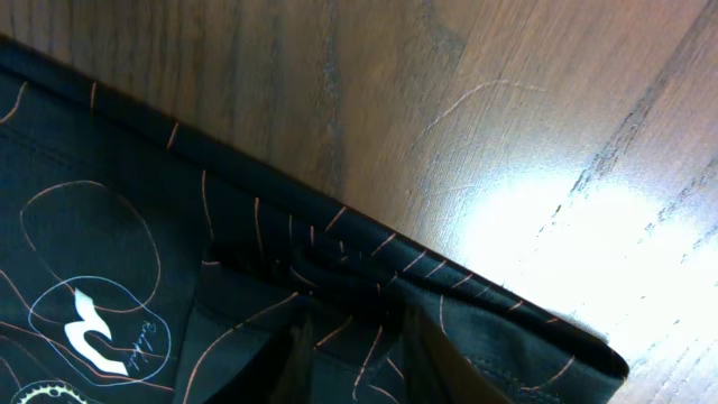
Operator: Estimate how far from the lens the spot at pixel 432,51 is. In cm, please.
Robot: 8.7 centimetres
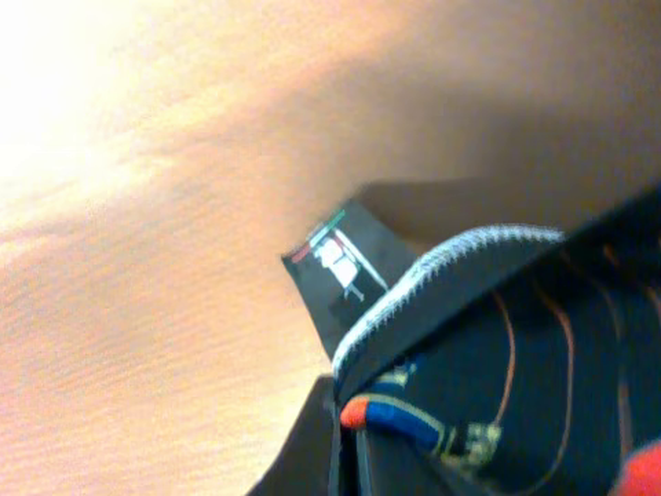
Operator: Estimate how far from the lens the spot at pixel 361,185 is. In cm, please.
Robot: 14.5 centimetres
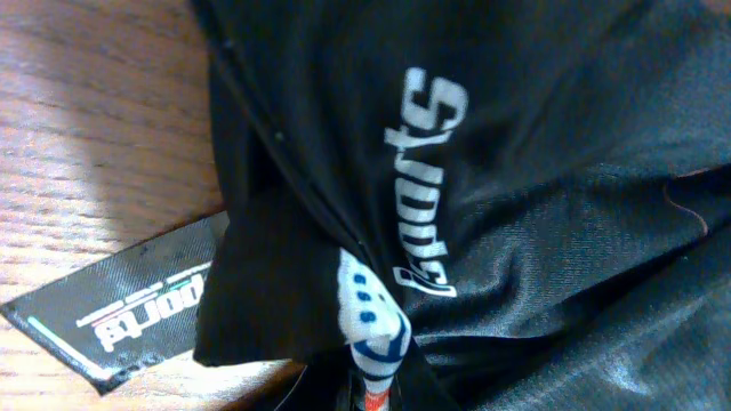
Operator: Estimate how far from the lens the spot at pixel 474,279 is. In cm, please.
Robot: 9.0 centimetres
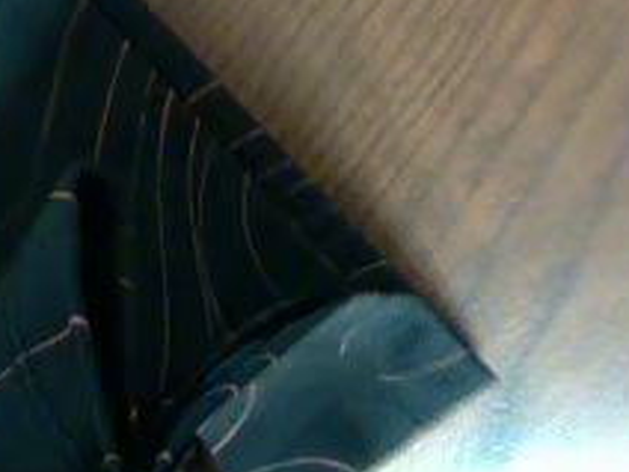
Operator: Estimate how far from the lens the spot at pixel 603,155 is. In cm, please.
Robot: 23.2 centimetres
